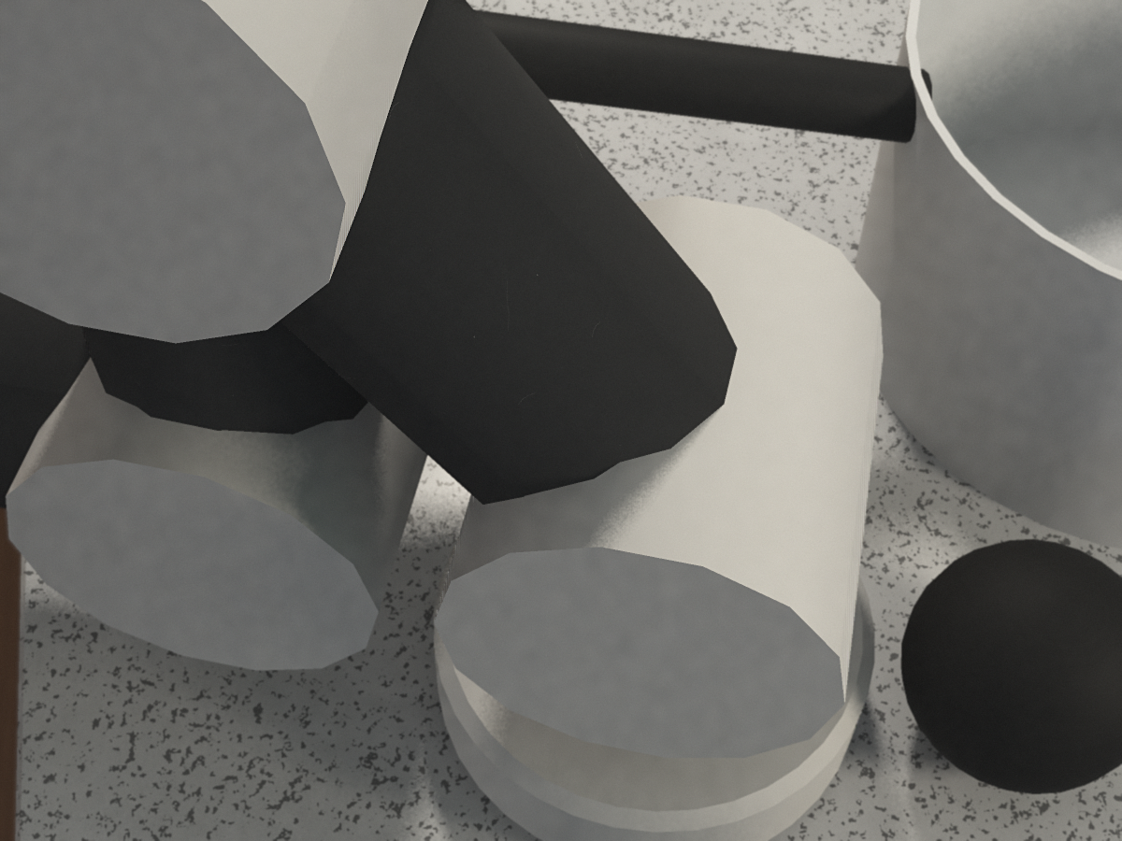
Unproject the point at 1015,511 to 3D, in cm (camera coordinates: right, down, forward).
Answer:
(14.6, 2.9, 51.0)

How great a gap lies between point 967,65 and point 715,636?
0.300 m

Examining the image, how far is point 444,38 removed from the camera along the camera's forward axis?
0.294m

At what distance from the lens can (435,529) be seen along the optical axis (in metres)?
0.502

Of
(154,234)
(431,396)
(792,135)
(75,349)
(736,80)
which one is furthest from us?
(792,135)

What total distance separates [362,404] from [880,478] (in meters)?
0.203

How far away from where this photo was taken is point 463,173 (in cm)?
29.7

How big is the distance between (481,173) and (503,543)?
0.273 ft

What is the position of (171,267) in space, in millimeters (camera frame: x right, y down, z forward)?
(-69, -27, 281)

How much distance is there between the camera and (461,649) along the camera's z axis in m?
0.375

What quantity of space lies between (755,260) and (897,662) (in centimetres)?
16.1

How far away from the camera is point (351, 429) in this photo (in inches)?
14.99

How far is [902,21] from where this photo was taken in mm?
652

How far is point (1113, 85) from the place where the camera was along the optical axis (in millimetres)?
595

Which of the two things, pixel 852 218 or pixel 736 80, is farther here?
pixel 852 218

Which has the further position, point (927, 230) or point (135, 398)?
point (927, 230)

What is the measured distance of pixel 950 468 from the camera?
519mm
